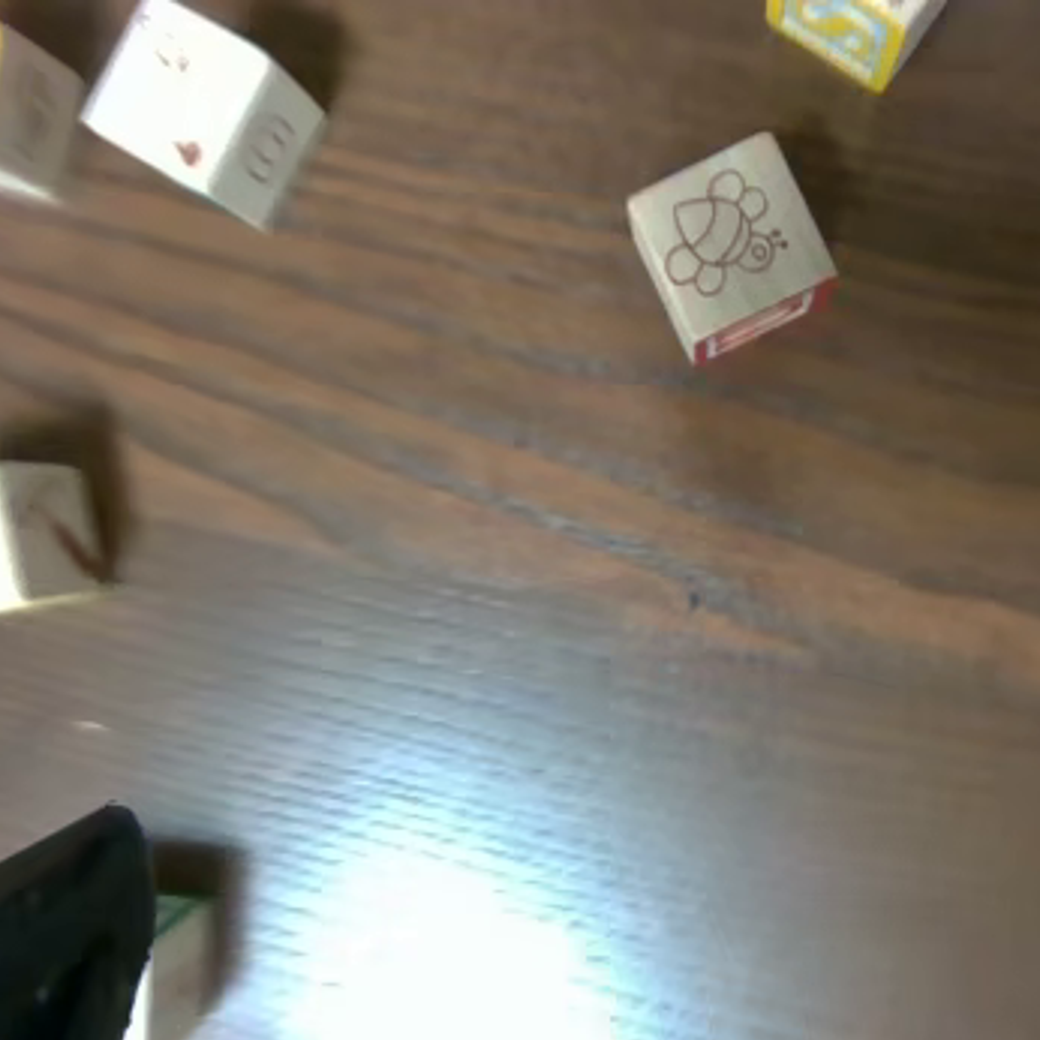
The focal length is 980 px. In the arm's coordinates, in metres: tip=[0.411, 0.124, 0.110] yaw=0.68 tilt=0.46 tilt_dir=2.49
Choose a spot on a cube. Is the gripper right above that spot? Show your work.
Cube: pixel (725, 235)
Where the gripper would land: (665, 705)
Error right in the picture: about 0.012 m
Error up in the picture: about 0.092 m
Picture right, in the arm's axes = (cos(yaw), sin(yaw)) = (cos(0.68), sin(0.68)) = (0.778, 0.629)
Picture up, in the arm's axes = (-sin(yaw), cos(yaw)) = (-0.629, 0.778)
Move = error right * picture right + error up * picture up = 0.012 * (0.778, 0.629) + 0.092 * (-0.629, 0.778) = (-0.049, 0.079) m
Target = tip + move = (0.411, 0.124) + (-0.049, 0.079) = (0.362, 0.203) m
Length of the move = sqrt((-0.049)^2 + 0.079^2) = 0.093 m
Lined up (within 0.02 m)? 0.093 >= 0.02, so no
